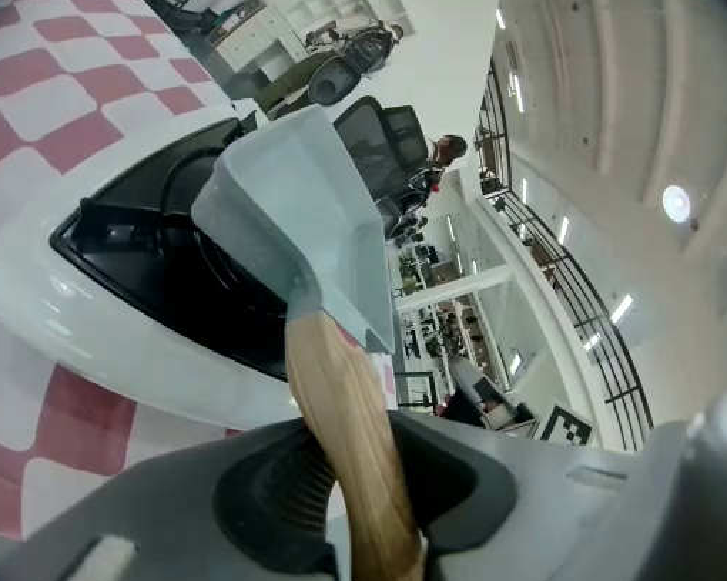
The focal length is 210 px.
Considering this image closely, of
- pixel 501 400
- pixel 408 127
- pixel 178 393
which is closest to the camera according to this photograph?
pixel 178 393

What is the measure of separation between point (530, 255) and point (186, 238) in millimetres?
4935

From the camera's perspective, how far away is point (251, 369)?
12.6 centimetres

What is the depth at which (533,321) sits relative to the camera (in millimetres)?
3282

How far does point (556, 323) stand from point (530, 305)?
1.819 ft

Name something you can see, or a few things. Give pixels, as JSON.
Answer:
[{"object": "stove", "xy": [57, 291]}, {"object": "handle", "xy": [339, 420]}, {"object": "pan", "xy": [305, 220]}]

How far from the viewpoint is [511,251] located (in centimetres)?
394.6

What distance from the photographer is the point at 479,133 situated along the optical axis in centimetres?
423.9

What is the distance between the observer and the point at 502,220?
4396 mm

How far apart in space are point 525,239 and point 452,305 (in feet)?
7.792

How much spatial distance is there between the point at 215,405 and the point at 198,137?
0.204m

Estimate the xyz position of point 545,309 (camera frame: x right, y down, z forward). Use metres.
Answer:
(3.141, 0.268, 3.067)

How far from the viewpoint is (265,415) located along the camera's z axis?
134 mm

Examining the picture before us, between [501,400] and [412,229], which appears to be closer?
[501,400]

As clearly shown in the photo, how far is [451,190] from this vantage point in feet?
19.781

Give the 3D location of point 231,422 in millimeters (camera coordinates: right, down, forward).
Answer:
(-88, 86, 114)

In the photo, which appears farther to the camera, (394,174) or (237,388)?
(394,174)

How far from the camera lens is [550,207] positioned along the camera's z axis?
17.856ft
